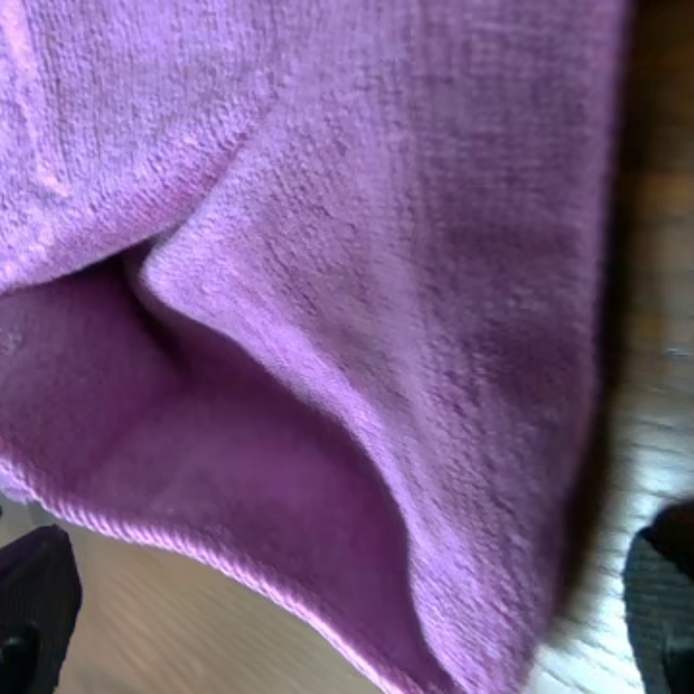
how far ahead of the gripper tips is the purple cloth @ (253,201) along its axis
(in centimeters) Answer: 2.4cm or so.
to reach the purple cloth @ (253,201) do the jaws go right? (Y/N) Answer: N
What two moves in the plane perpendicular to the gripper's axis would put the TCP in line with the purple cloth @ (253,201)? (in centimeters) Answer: Go 1.4cm to the left and 5.1cm up.
